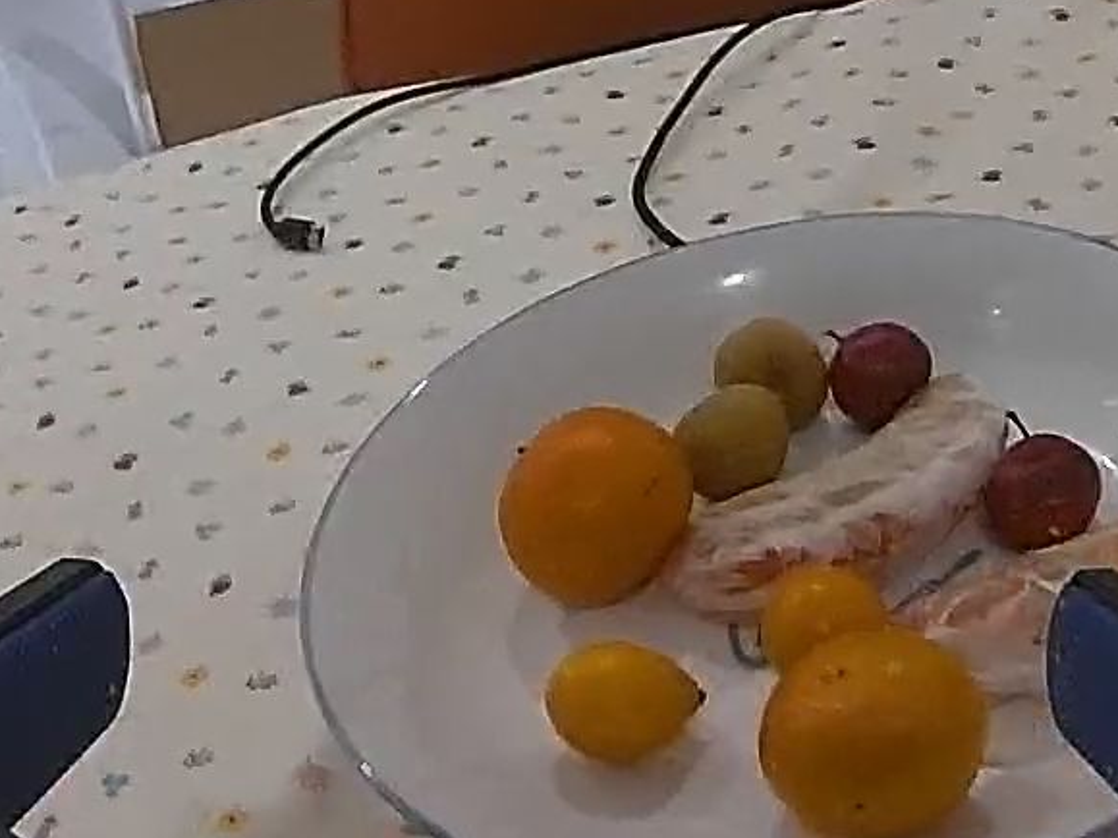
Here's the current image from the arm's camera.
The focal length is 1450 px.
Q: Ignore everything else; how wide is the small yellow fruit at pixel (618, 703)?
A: The estimated width of the small yellow fruit at pixel (618, 703) is 2.6 cm.
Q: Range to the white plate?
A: From the viewpoint of this photo, the white plate is 29.2 cm away.
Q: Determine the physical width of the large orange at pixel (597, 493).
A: The true width of the large orange at pixel (597, 493) is 3.8 cm.
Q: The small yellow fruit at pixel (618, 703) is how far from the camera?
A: Measured from the camera, the small yellow fruit at pixel (618, 703) is 26.3 cm away.
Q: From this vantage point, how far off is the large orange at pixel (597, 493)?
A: The z-distance from the camera to the large orange at pixel (597, 493) is 29.7 cm.
